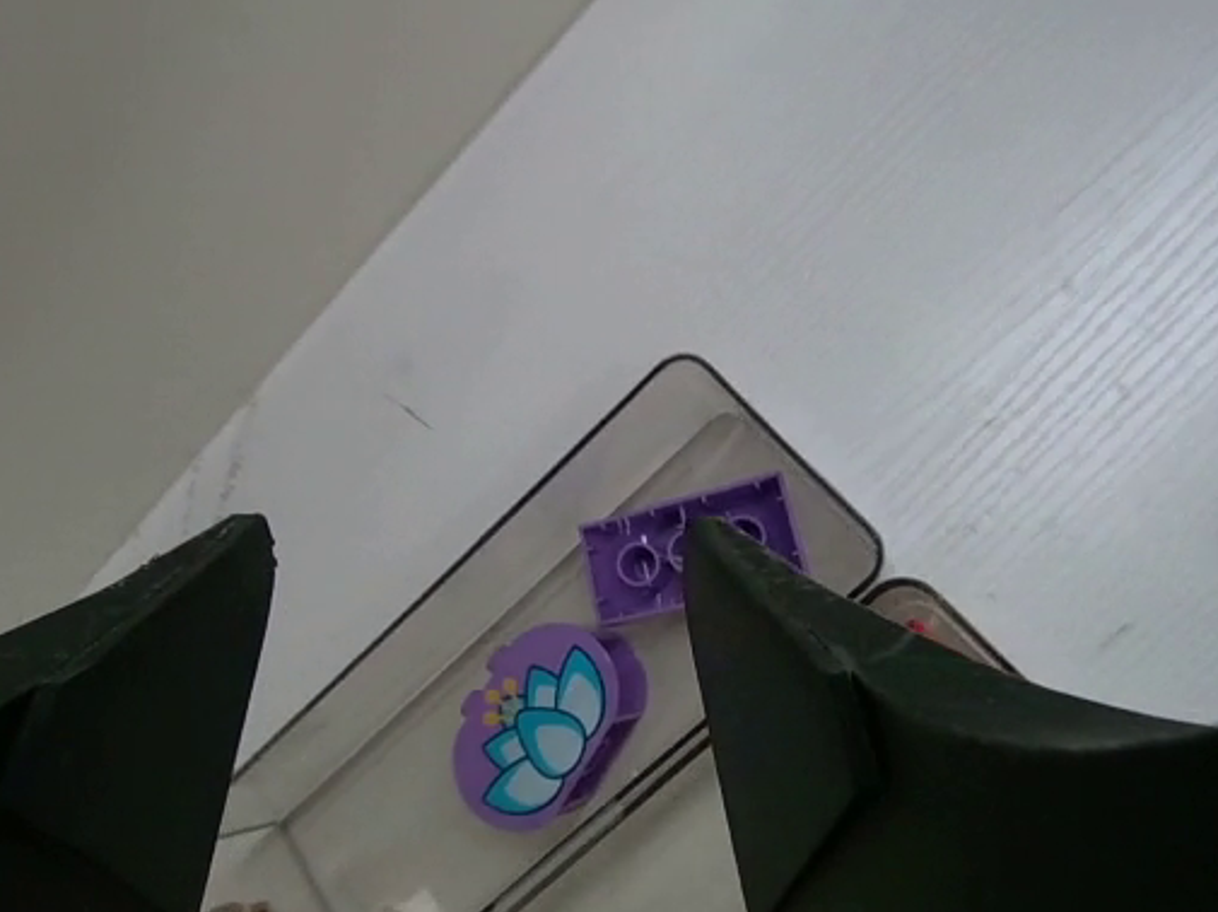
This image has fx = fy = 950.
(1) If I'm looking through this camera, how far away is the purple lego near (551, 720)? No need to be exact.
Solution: 27 cm
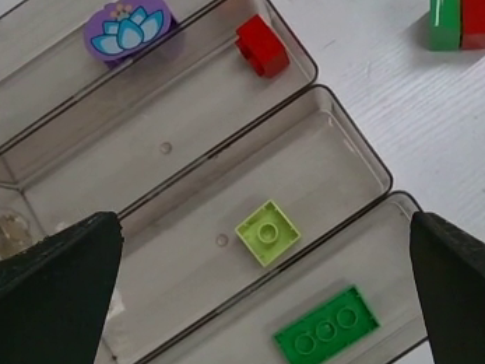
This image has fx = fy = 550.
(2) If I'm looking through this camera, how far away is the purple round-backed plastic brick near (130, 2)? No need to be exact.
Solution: 38 cm
